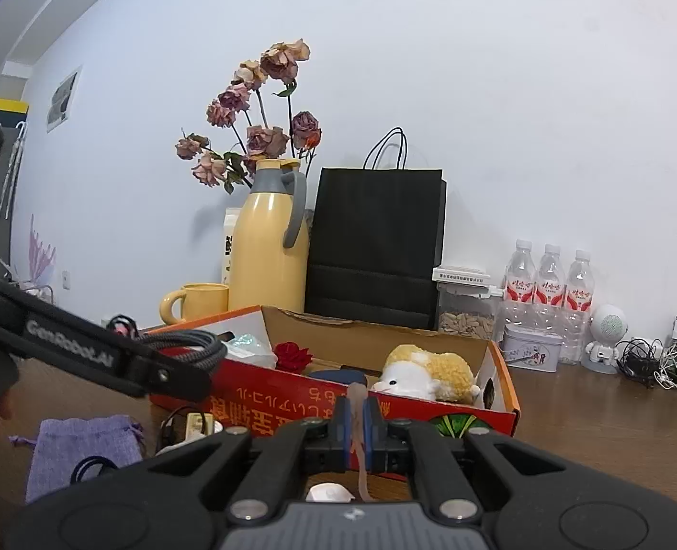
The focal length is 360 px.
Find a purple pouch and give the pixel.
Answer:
[81, 450]

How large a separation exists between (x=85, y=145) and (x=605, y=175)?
187.8cm

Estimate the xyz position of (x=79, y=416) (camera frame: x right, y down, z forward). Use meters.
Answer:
(-0.250, 0.123, 0.251)

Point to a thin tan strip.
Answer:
(361,454)

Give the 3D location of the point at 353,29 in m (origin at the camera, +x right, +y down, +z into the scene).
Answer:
(0.028, -0.649, 0.773)

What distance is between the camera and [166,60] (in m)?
1.034

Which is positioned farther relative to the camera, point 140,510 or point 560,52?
point 560,52

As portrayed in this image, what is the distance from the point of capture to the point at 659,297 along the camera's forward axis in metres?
0.528

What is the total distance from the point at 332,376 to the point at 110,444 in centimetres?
22.5

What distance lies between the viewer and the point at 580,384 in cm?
46.0

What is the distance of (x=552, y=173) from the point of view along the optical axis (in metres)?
0.623

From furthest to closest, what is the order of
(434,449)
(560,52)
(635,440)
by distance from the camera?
(560,52)
(635,440)
(434,449)

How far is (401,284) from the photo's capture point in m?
0.637

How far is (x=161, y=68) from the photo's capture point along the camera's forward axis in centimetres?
104.4

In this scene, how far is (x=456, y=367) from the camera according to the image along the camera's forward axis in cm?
36.6

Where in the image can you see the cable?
(187, 344)

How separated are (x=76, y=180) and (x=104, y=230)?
1.329 feet

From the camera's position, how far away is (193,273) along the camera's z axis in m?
0.983

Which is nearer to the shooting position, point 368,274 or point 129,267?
point 368,274

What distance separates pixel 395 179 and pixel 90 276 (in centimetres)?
129.4
